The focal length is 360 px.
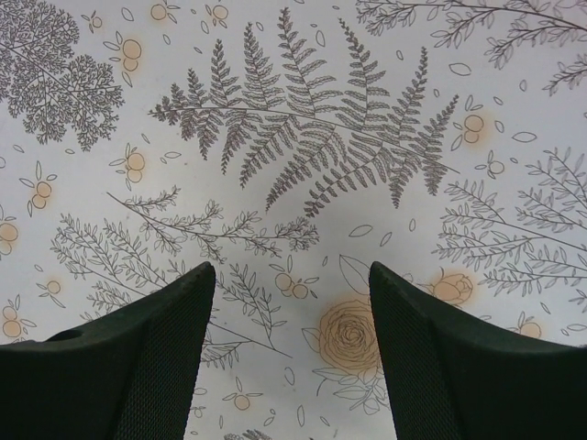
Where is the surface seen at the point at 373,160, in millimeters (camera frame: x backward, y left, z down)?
(-183, -40, -32)

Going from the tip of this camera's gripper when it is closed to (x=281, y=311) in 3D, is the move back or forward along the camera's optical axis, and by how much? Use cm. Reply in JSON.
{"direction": "forward", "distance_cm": 4.9}

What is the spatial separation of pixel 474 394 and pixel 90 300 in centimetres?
21.5

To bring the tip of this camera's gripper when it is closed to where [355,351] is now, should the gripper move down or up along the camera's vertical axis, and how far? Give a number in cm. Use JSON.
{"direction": "down", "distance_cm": 5.0}

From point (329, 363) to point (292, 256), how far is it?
0.207 feet

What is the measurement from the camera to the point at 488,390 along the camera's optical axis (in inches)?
2.25

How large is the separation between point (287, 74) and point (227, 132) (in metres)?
0.043

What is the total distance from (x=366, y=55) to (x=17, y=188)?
211mm

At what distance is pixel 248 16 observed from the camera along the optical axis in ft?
0.599

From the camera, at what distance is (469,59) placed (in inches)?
6.75

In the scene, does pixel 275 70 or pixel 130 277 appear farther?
pixel 130 277

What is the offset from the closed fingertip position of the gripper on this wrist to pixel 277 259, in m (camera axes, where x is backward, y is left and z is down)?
(-0.046, 0.007, 0.000)

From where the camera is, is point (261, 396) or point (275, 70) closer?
point (275, 70)

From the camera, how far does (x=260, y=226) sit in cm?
19.4

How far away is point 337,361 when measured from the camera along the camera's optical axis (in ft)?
0.647

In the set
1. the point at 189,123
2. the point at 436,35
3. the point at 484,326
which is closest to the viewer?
the point at 484,326

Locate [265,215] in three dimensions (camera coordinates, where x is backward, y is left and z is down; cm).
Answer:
(-19.3, 1.5, -0.4)

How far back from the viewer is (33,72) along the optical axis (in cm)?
20.1

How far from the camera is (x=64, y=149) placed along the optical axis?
20.4 centimetres

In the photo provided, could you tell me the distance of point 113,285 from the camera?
21.0cm

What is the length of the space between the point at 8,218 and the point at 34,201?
21 mm

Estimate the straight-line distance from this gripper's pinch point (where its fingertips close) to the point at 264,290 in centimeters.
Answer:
5.4

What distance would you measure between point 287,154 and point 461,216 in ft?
0.308

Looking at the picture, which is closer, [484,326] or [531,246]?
[484,326]

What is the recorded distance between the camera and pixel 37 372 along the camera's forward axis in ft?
0.158

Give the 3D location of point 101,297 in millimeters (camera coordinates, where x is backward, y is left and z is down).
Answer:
(-211, 114, 43)

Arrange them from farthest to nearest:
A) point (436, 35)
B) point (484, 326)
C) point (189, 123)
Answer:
point (189, 123) > point (436, 35) > point (484, 326)
